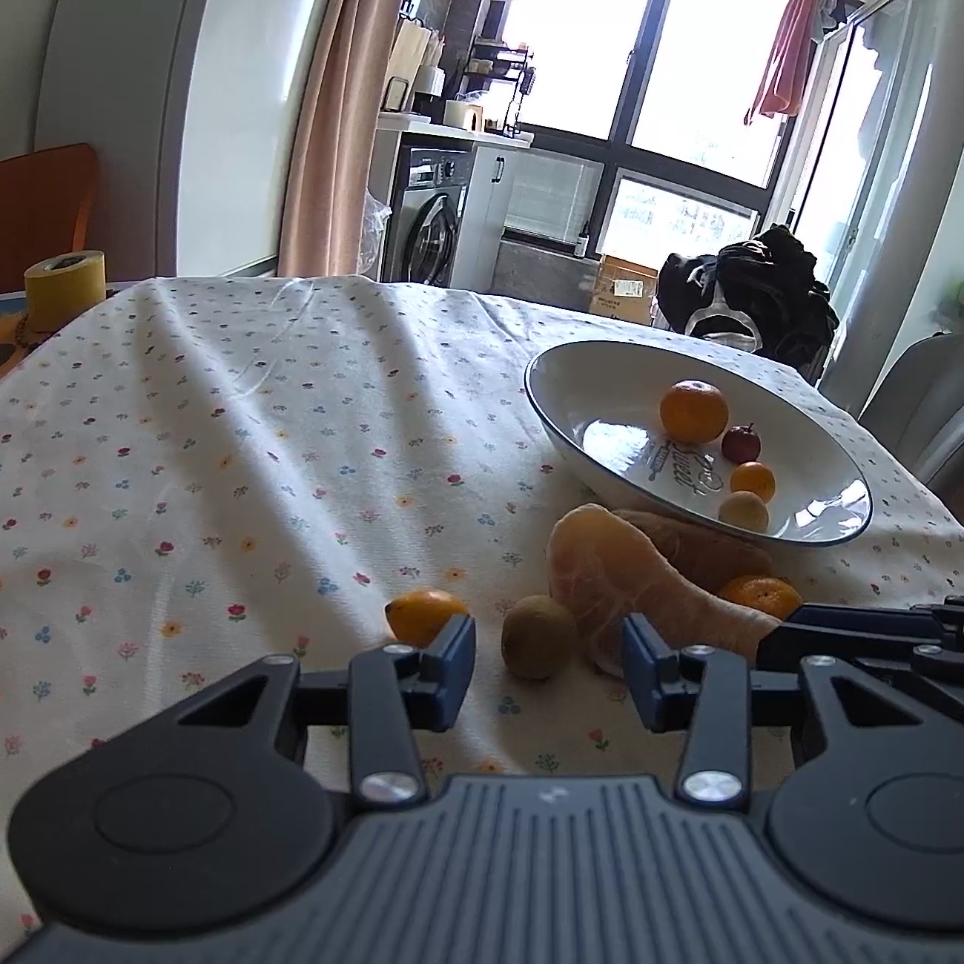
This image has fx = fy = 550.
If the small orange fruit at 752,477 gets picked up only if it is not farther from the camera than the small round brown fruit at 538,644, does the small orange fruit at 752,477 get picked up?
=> No.
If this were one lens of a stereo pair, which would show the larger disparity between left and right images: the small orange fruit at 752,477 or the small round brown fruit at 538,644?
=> The small round brown fruit.
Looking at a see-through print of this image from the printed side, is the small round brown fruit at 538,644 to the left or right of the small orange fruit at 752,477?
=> Left.
